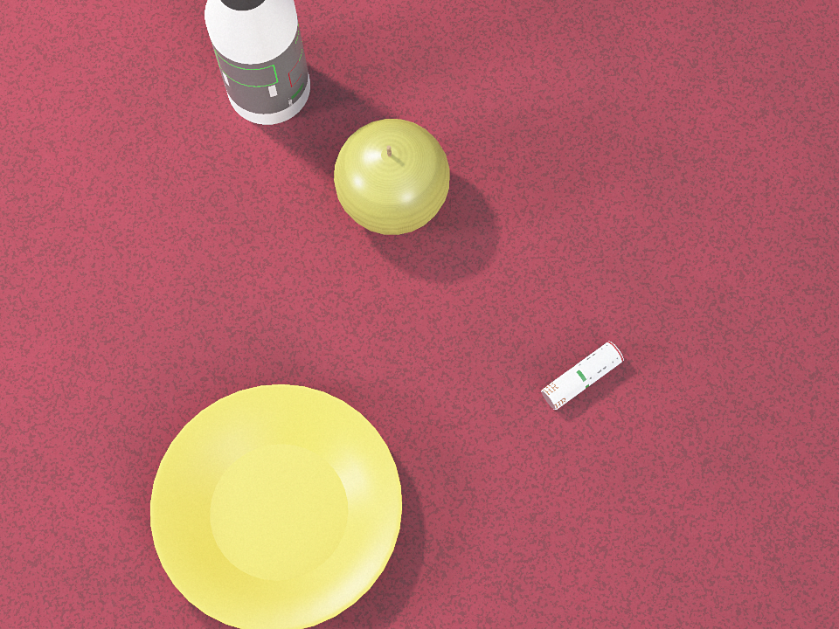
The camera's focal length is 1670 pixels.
<question>Does the surface at x=396, y=545 lie beyond 40 centimetres of the camera?</question>
<answer>yes</answer>
<question>Does the battery at x=582, y=375 lie beyond 40 centimetres of the camera?</question>
<answer>yes</answer>
<question>Does the plate at x=275, y=508 lie beyond 60 centimetres of the camera?</question>
<answer>yes</answer>
<question>Does the surface at x=584, y=385 lie beyond 200 centimetres of the camera?</question>
<answer>no</answer>
